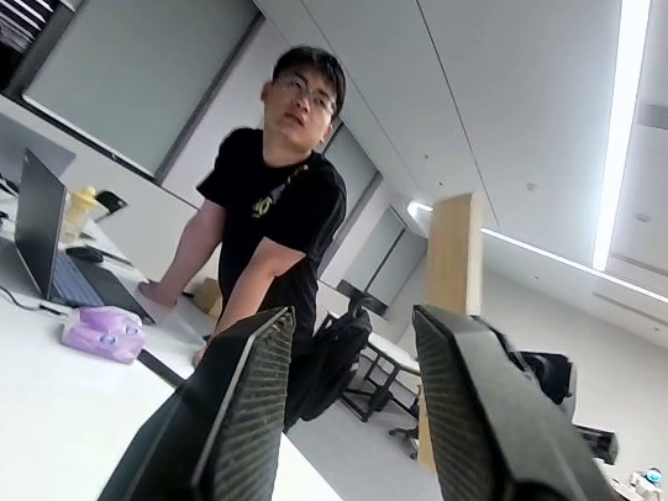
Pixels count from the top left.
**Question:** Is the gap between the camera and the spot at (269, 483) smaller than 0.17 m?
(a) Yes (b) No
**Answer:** (a) Yes

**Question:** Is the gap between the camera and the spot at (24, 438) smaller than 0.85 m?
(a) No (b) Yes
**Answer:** (b) Yes

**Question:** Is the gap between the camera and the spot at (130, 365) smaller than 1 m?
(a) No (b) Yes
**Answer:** (b) Yes

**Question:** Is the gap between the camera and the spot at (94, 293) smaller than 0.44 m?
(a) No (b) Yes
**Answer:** (a) No

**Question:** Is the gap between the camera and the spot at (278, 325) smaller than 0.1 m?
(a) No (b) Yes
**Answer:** (b) Yes

